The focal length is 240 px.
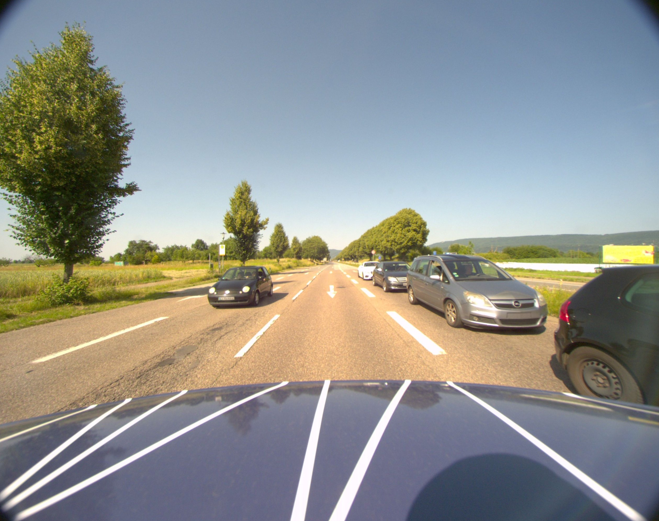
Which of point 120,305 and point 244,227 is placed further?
point 244,227

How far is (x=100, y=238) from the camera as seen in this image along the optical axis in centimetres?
1048

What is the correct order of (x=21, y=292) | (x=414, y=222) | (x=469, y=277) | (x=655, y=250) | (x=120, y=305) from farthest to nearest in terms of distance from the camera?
(x=414, y=222) > (x=655, y=250) > (x=21, y=292) > (x=120, y=305) > (x=469, y=277)

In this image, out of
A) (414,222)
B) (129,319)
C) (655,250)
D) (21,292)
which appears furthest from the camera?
(414,222)

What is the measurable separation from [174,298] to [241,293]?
7.16 meters

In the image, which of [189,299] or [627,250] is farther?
[627,250]

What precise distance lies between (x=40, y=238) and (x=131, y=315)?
15.4 ft

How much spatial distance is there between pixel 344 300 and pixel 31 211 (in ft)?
38.8

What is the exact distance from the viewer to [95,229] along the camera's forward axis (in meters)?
9.75

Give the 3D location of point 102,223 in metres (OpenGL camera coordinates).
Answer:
(-9.89, 1.61, -10.38)

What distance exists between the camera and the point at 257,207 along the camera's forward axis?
1154 inches

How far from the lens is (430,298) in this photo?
20.1 ft

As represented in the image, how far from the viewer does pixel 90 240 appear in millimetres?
9728

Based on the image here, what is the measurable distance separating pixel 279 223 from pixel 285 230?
200 cm

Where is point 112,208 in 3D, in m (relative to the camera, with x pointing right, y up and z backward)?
(-9.46, 2.29, -10.39)

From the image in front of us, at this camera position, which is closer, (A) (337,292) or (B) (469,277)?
(B) (469,277)

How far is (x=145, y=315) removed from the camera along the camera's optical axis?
799 cm

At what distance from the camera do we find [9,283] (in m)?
11.9

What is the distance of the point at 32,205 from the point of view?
8.57 m

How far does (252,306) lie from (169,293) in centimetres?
916

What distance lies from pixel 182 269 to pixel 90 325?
34.8m

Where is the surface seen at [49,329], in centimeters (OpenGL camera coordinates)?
(-785, -195, -667)

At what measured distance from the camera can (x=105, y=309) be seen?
31.1 ft
